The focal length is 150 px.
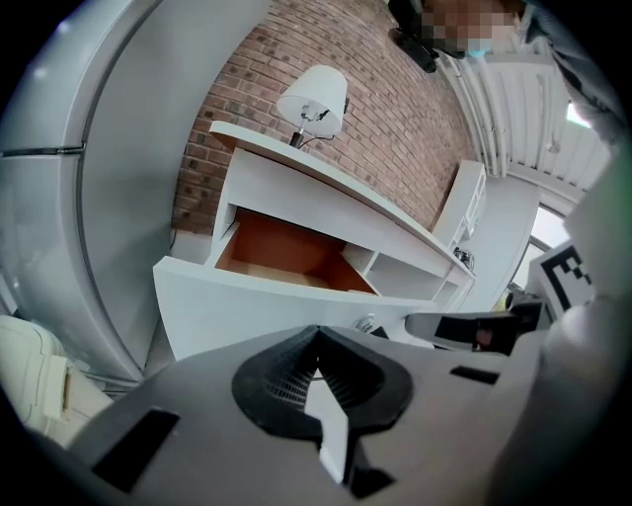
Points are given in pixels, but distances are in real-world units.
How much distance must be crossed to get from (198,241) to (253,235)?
54.1 cm

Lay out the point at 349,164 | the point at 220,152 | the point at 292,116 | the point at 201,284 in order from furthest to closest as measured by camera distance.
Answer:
the point at 349,164 → the point at 220,152 → the point at 292,116 → the point at 201,284

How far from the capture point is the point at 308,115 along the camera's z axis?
373 mm

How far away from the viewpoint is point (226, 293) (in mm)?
86

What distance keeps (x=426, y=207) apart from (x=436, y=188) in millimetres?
254

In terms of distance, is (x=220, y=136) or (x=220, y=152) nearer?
(x=220, y=136)

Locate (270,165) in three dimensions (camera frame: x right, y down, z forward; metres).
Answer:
(-0.065, -0.124, 0.191)

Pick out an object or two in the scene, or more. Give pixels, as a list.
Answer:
- lamp (314, 100)

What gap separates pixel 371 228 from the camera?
29.3 centimetres

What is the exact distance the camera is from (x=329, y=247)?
40.4cm

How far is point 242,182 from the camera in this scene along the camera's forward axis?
190 mm

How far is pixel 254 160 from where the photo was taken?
0.182 metres

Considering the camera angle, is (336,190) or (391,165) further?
(391,165)

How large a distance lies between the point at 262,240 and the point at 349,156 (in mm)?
756

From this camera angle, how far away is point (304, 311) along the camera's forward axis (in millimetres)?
105

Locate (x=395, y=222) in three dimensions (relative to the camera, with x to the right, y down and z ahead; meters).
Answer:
(0.181, -0.067, 0.313)

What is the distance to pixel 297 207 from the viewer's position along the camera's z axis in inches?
9.10

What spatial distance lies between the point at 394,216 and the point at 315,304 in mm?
222
